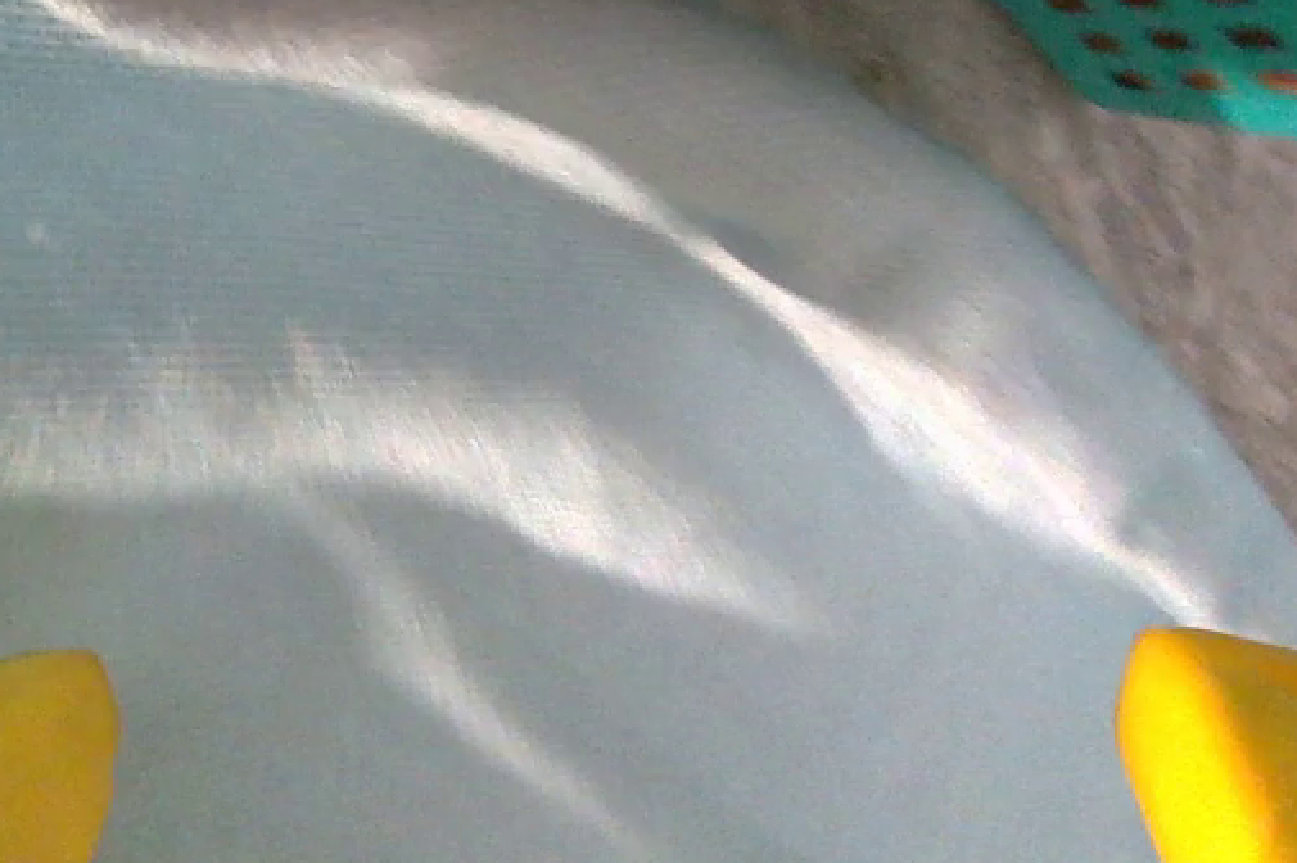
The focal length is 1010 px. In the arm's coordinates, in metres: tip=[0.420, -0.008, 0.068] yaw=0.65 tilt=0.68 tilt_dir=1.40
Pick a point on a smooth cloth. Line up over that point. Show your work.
Smooth cloth: at (589, 489)
Going straight down, the gripper lands at: (414, 572)
Offset right in the picture ≈ 0.027 m
Offset up in the picture ≈ 0.009 m
Picture right, in the arm's axes = (cos(yaw), sin(yaw)) = (cos(0.65), sin(0.65)) = (0.796, 0.605)
Picture up, in the arm's axes = (-sin(yaw), cos(yaw)) = (-0.605, 0.796)
Move = offset right * picture right + offset up * picture up = 0.027 * (0.796, 0.605) + 0.009 * (-0.605, 0.796) = (0.016, 0.023) m
Target = tip + move = (0.420, -0.008) + (0.016, 0.023) = (0.436, 0.015) m
Distance to move = sqrt(0.016^2 + 0.023^2) = 0.028 m
Lined up before the move (within 0.02 m)? 0.028 >= 0.02, so no
